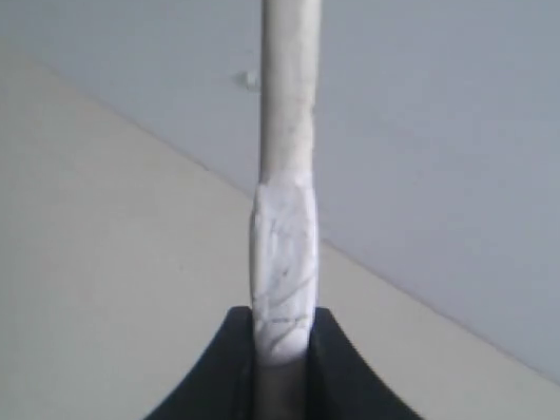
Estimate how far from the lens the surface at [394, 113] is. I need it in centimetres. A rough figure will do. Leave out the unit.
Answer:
42
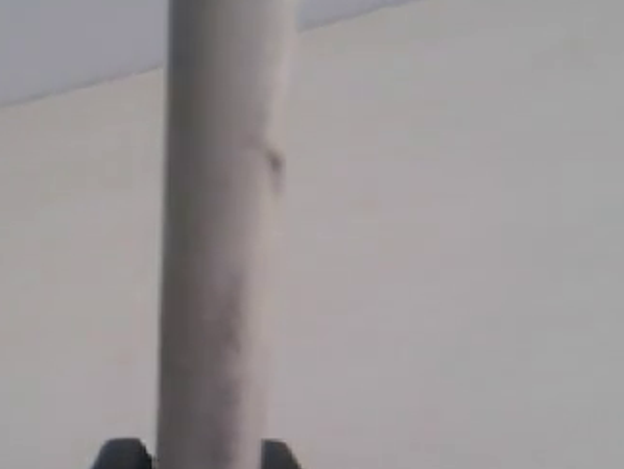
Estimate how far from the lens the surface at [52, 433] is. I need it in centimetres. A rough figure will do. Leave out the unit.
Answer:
31
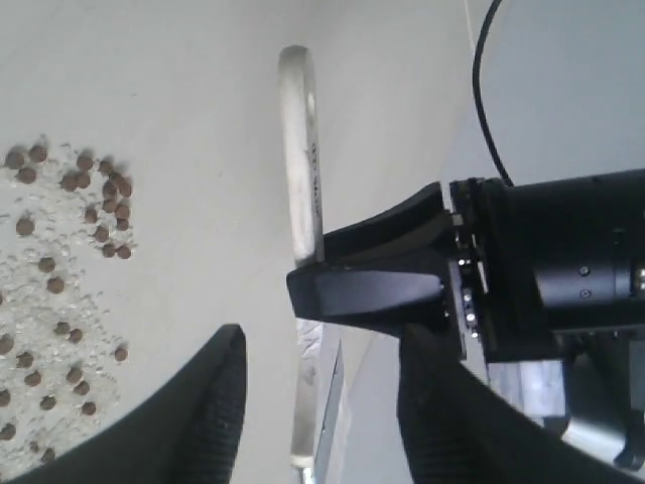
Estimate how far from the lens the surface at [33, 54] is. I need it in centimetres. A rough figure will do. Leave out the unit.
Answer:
23
